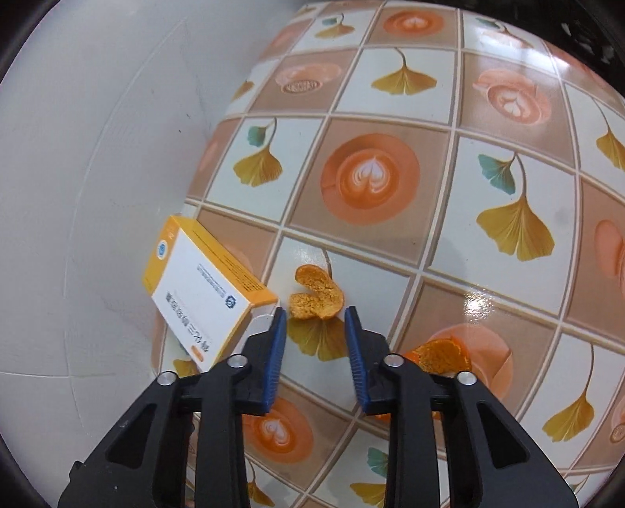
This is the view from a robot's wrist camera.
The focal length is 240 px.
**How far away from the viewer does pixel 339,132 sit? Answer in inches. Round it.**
7 in.

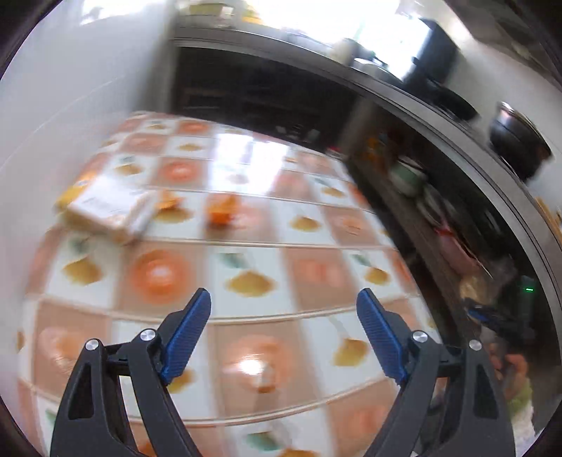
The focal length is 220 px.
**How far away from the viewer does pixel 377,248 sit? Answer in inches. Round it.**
14 in.

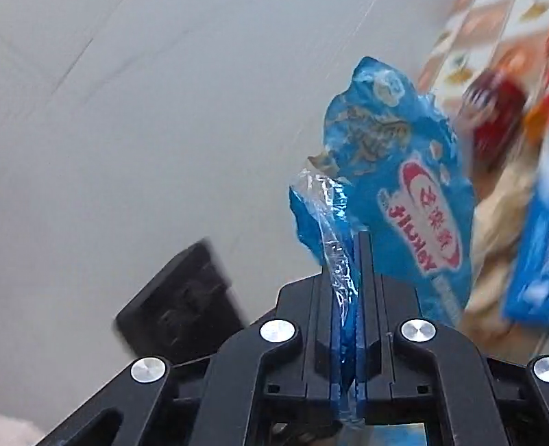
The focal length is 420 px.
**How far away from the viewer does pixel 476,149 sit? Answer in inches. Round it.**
14 in.

